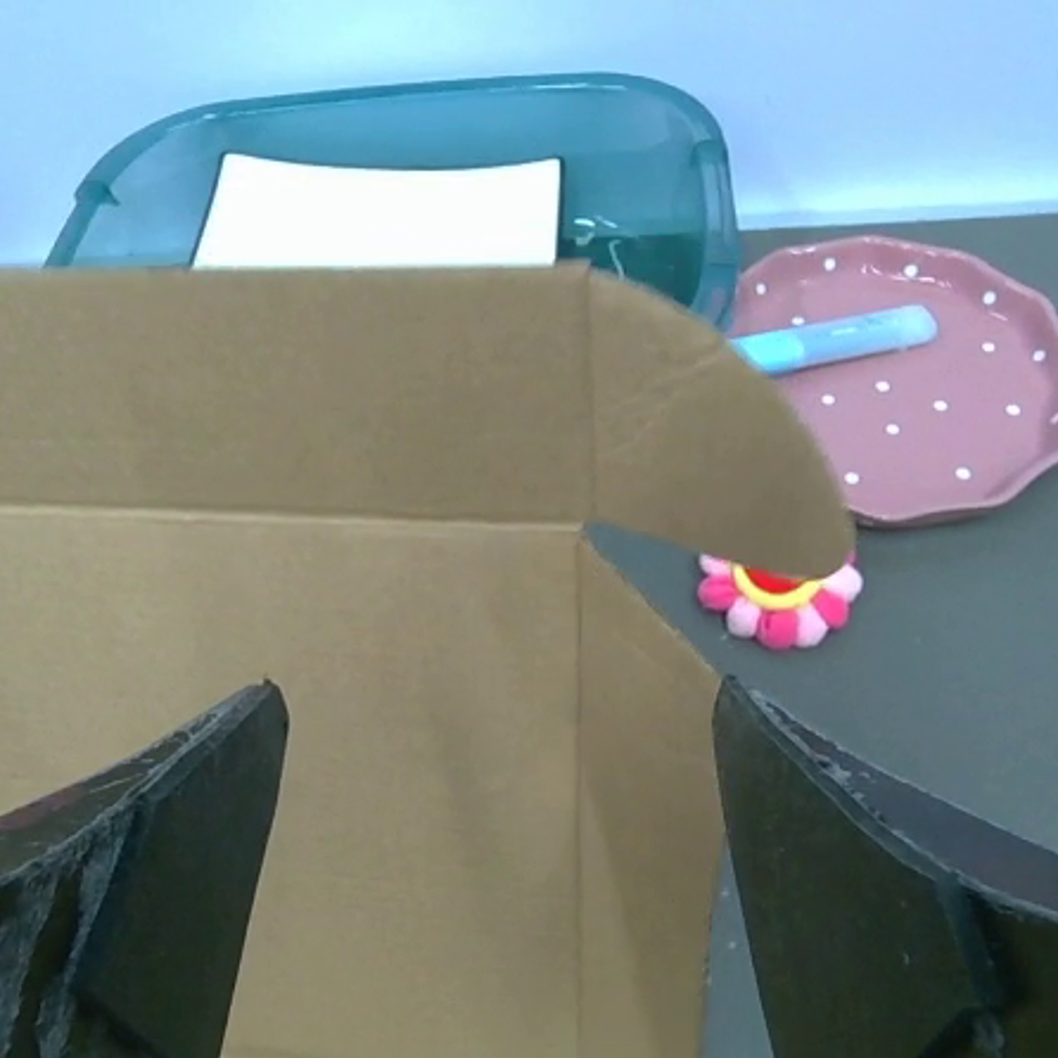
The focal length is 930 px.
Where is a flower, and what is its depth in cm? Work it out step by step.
Pixel: (772, 610)
Endpoints: (700, 601), (850, 604)
Apparent span = √((850 − 700)² + (604 − 601)²) = 150 px
True span ≈ 6.5 cm
Depth = focal length × true span / apparent span = 930 × 6.5 / 150 = 40.3 cm
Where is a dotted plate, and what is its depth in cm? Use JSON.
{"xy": [935, 432], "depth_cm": 45.8}
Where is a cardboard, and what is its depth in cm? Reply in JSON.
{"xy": [39, 480], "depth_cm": 20.6}
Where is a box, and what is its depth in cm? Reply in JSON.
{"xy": [651, 219], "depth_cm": 55.5}
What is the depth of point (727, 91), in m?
0.54
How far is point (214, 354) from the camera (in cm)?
17.9
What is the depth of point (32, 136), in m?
0.59
